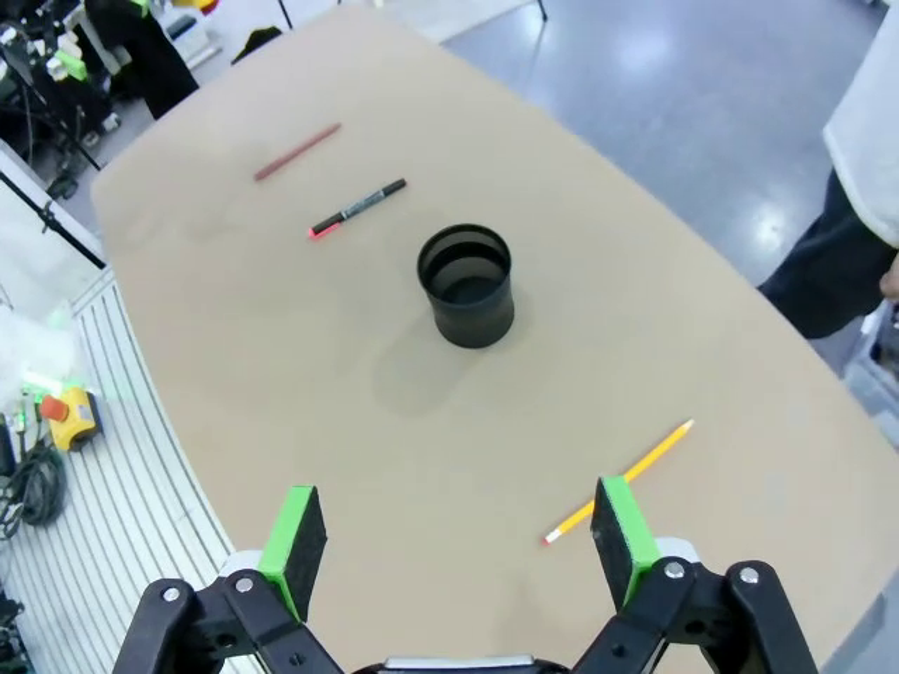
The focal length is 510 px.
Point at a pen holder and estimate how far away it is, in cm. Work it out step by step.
Location: (467, 259)
Opposite edges: (462, 225), (469, 347)
Size in the image = √((469 − 462)² + (347 − 225)²) = 122 px
Real size ≈ 11.8 cm
Depth = focal length × real size ÷ size in the image = 510 × 11.8 ÷ 122 = 49.3 cm
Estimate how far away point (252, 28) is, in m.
2.39
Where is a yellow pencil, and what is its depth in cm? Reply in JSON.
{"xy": [684, 427], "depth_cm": 44.4}
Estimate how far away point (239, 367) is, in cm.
54.2
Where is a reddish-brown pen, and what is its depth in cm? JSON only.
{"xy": [323, 134], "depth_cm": 65.6}
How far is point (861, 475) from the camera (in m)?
0.40
